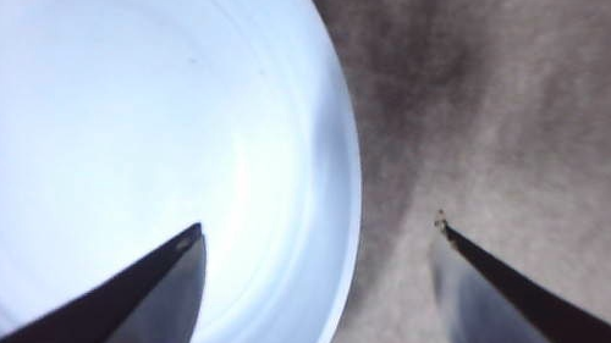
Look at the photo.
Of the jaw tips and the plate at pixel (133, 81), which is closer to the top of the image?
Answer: The plate at pixel (133, 81) is closer to the top edge than the jaw tips.
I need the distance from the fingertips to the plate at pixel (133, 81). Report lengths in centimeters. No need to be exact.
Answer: Around 10 cm, I'd say.
